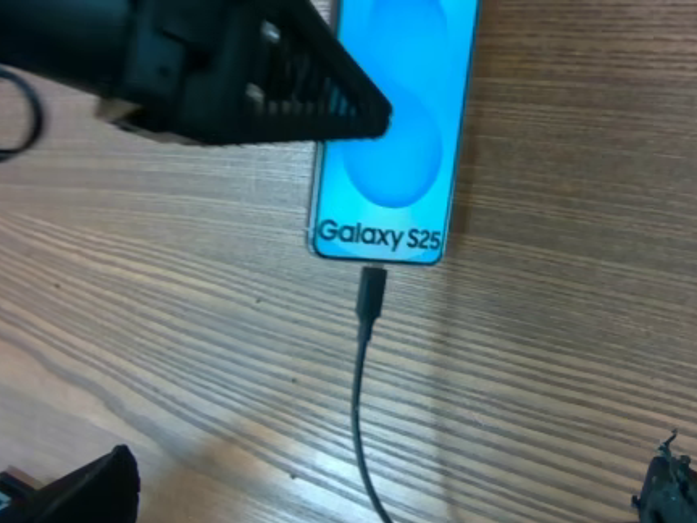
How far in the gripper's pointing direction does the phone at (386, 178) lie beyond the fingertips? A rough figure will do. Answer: 16 cm
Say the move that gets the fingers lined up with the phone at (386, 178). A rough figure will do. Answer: 0 cm to the left, then 2 cm up
